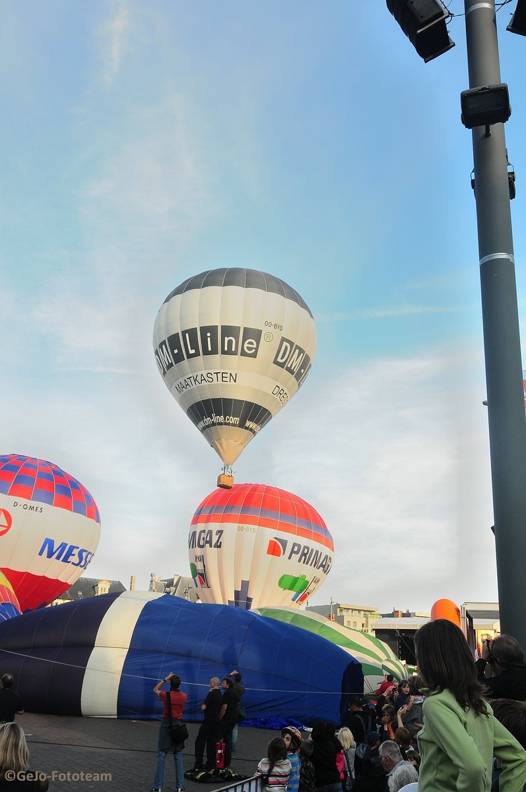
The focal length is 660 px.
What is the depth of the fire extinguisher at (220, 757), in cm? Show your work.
Endpoints: (220, 740), (219, 770)
Real span: about 34.4 cm
Span in the image = sqrt((220 - 219)^2 + (770 - 740)^2) = 30 px
Distance from the camera = focal length * real span / span in the image = 660 * 34.4 / 30 = 756.8 cm
